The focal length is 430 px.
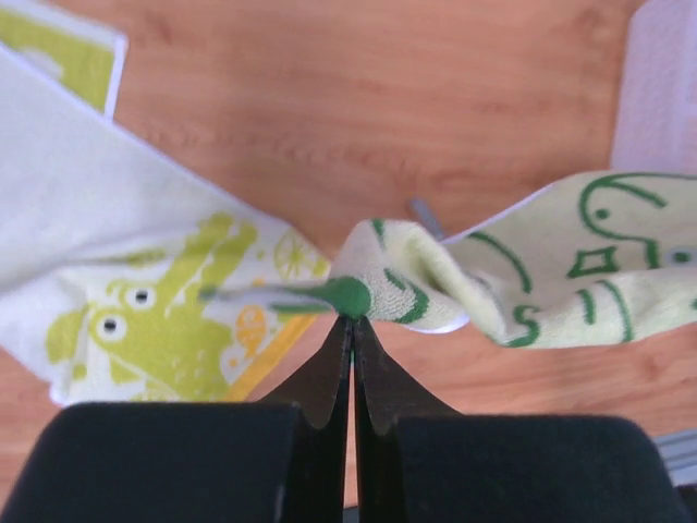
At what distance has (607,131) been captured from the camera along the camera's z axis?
0.517 m

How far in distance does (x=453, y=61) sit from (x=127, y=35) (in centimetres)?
29.7

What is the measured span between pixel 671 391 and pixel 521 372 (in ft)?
1.017

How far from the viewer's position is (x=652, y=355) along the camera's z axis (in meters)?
0.616

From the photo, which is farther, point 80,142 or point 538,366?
point 538,366

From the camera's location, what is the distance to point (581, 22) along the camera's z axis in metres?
0.478

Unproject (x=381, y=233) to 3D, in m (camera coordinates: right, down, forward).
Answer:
(0.010, -0.012, 0.164)

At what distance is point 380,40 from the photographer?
39.9 cm

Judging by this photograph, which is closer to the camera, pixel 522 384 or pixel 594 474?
pixel 594 474

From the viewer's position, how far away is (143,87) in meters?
0.336

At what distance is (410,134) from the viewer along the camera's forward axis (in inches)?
16.73

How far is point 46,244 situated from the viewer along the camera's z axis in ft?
1.076

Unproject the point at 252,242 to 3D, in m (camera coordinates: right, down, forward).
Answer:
(-0.094, -0.020, 0.384)

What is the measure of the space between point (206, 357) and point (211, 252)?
0.321 ft

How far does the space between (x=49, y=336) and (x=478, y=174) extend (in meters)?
0.428

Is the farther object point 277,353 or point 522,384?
point 522,384

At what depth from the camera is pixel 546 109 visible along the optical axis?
480mm
